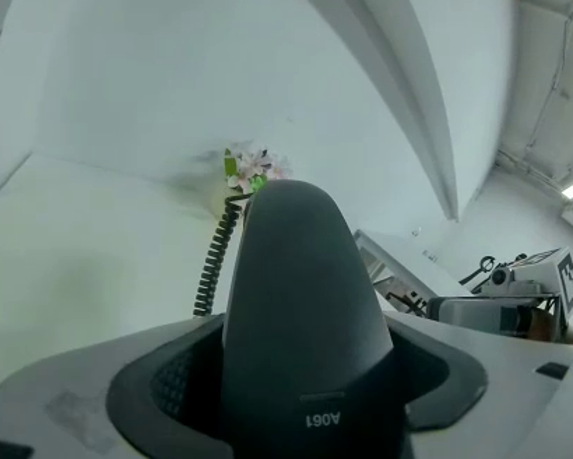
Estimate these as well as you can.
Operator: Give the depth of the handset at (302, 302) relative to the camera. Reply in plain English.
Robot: It's 3.3 in away.
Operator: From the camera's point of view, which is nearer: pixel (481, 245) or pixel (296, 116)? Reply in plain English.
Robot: Pretty sure it's pixel (296, 116).
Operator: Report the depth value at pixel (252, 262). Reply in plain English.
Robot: 3.8 in or so.
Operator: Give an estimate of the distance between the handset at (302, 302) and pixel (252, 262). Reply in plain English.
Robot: Roughly 1.2 in in a straight line.
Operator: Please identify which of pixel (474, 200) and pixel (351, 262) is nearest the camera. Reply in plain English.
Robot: Pixel (351, 262), by the look of it.
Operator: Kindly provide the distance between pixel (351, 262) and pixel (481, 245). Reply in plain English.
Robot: I get 183.1 in.
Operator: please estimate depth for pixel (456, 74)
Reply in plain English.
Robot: Estimated at 22.8 in.
